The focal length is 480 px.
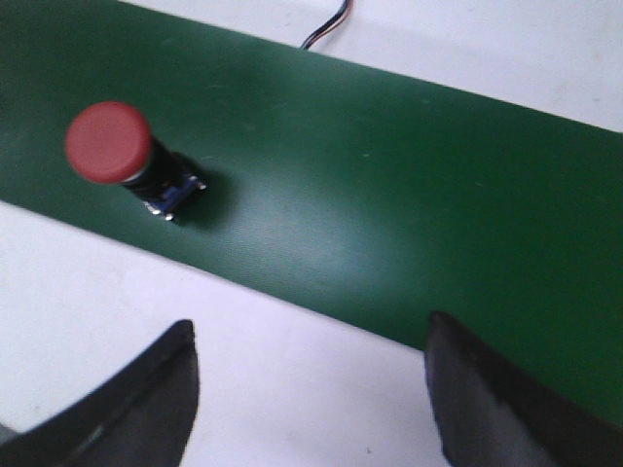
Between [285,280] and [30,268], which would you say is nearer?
[285,280]

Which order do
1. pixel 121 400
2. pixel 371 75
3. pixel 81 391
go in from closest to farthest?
1. pixel 121 400
2. pixel 371 75
3. pixel 81 391

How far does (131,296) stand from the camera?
34.6 cm

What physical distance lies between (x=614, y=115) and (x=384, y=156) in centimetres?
18.4

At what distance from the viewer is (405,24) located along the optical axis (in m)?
0.364

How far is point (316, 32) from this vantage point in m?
0.353

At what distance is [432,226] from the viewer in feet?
0.870

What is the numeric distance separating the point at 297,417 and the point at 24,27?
1.026 ft

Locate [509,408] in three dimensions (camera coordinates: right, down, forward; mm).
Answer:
(31, 29, 74)

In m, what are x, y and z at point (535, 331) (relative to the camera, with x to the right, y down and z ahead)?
(0.118, 0.057, 0.250)

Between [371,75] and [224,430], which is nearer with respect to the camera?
[371,75]

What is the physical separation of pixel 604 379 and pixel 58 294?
0.348m

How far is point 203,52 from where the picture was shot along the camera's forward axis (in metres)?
0.299

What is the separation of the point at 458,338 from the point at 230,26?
341mm

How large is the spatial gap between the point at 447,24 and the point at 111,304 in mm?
321

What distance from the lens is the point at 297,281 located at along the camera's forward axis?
0.874 feet

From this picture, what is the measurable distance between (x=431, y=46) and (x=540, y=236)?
174 millimetres

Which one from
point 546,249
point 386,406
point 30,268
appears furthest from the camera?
point 30,268

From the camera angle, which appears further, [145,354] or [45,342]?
[45,342]

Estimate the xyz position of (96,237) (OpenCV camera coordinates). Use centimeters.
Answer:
(-15.6, 1.2, 35.6)

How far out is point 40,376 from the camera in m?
0.341

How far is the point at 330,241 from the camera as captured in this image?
269 millimetres

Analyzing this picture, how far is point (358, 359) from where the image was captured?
0.322m
